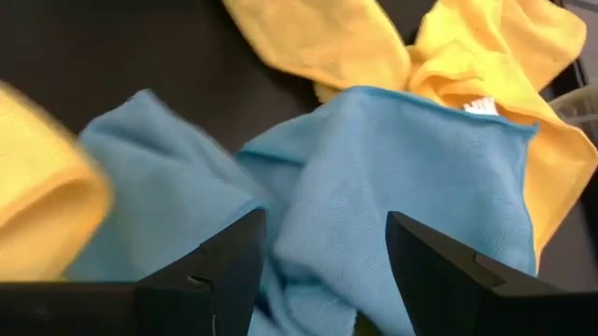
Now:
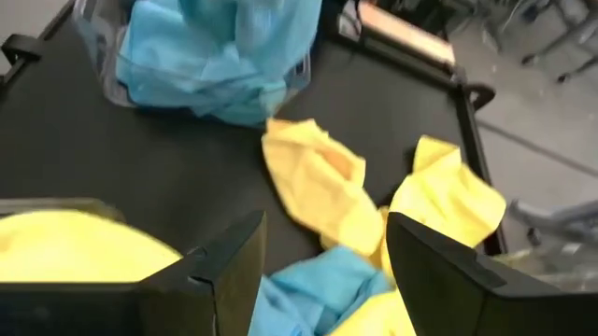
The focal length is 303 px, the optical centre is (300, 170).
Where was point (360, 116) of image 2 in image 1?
out of view
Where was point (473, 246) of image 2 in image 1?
[540, 90]
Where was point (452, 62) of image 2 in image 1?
out of view
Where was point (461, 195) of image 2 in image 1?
[521, 20]
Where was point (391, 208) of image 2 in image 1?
[420, 41]
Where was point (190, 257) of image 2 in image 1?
on the gripper
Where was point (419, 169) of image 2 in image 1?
out of view
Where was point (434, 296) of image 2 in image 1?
on the gripper
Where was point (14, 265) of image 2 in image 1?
out of view
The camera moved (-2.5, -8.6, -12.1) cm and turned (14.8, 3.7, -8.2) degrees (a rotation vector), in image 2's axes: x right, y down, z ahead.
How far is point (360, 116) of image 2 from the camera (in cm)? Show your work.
Same point in image 1: out of view, so can't triangulate
Depth: about 55.1 cm
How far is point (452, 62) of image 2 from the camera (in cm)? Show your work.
Same point in image 1: out of view, so can't triangulate
Depth: about 74.5 cm
